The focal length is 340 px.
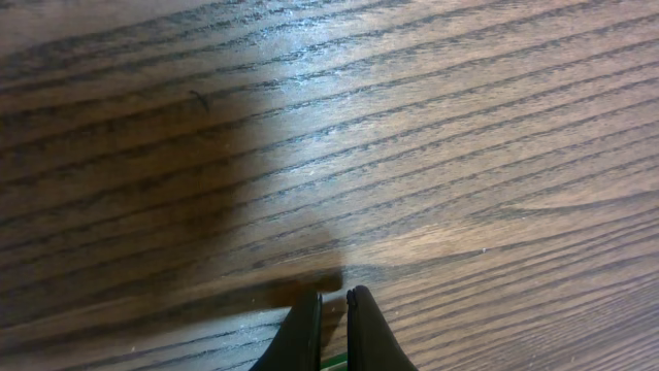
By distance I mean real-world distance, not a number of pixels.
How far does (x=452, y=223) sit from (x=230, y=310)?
2.94 inches

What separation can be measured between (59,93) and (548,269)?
0.545 feet

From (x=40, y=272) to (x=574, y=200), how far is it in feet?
0.560

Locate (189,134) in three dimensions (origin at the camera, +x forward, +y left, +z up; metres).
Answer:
(0.081, 0.034, 0.012)

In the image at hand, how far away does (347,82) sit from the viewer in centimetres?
9.0

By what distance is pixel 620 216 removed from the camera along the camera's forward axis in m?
0.138

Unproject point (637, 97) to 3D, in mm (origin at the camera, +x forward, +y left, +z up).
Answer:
(126, -117, 33)

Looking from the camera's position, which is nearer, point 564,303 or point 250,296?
point 250,296

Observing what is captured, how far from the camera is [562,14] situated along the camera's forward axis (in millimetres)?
107

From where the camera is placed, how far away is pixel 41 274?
78 millimetres

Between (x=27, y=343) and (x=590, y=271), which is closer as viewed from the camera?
(x=27, y=343)

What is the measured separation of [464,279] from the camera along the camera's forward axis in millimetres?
119

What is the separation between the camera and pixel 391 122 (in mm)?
97

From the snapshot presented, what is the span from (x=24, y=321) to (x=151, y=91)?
63 millimetres

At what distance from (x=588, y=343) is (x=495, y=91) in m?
0.131

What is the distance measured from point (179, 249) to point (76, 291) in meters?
0.026

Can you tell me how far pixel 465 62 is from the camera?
10.0 cm

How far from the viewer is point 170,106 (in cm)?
7.9

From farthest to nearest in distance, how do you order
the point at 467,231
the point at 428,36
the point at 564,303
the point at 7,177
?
the point at 564,303
the point at 467,231
the point at 428,36
the point at 7,177

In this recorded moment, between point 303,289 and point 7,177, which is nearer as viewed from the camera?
point 7,177

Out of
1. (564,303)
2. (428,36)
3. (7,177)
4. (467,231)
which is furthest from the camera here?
(564,303)

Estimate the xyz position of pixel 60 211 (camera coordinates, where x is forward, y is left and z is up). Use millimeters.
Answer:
(77, 62, -6)

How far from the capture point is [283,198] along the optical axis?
3.63 inches
